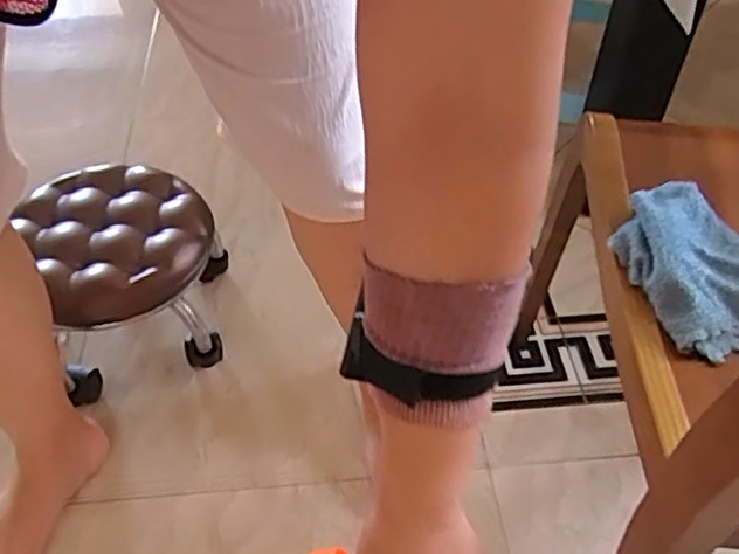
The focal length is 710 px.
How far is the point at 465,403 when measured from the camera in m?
0.370

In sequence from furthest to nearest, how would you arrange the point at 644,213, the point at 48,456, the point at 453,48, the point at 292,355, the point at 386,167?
the point at 292,355 → the point at 48,456 → the point at 644,213 → the point at 386,167 → the point at 453,48

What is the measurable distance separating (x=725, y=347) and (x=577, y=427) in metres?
0.424

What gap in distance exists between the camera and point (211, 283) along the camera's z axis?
42.19 inches

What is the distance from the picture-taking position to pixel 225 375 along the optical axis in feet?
3.201

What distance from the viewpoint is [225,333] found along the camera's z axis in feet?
3.321

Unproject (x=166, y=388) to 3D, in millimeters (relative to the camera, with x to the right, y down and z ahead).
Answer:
(-276, 152, 964)

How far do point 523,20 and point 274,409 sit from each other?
0.744m

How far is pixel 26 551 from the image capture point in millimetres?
792

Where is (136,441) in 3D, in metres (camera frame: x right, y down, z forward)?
(-0.298, 0.210, 0.905)

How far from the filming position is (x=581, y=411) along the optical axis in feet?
3.050

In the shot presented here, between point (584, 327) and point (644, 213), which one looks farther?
point (584, 327)

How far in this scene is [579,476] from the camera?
34.32 inches

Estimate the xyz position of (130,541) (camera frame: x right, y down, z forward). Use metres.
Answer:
(-0.277, 0.306, 0.820)

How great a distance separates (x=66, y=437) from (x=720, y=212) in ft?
2.405

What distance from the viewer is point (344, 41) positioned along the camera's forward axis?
565 millimetres

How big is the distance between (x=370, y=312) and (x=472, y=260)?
0.073 meters

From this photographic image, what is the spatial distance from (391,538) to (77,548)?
1.843 feet

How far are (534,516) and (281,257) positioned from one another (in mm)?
518

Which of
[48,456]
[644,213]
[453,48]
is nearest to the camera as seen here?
[453,48]

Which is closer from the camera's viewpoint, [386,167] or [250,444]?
[386,167]

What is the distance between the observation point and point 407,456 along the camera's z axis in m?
0.382

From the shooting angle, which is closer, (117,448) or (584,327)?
(117,448)
